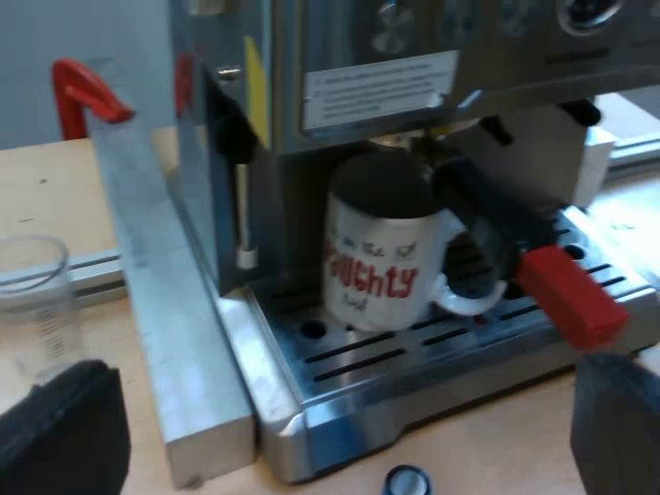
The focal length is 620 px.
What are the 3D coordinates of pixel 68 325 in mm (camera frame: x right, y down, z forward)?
(-169, 39, 394)

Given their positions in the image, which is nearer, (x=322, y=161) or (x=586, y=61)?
(x=586, y=61)

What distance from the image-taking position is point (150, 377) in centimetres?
39.2

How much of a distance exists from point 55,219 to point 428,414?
1.291 feet

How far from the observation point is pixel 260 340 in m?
0.41

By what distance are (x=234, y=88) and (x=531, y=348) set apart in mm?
260

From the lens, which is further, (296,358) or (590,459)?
(296,358)

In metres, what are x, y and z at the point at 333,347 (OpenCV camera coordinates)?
(-0.003, 0.055, 0.406)

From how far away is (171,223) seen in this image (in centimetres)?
51.0

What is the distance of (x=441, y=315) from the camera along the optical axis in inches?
17.06

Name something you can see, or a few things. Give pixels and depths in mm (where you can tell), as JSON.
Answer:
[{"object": "red clamp handle", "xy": [88, 93], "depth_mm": 642}, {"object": "measuring glass", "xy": [35, 304]}, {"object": "espresso machine", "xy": [411, 71], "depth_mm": 266}, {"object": "metal block", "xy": [170, 340], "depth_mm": 413}, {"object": "small round dark cap", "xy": [408, 481]}, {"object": "white mug", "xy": [384, 259], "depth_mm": 375}]

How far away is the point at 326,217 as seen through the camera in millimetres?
393

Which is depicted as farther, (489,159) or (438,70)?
(489,159)

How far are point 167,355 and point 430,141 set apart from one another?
21.4 centimetres

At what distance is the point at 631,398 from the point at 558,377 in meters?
0.40

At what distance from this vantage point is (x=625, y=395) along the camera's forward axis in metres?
0.10

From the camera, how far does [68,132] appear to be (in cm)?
70.2

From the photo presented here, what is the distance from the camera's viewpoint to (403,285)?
391 millimetres
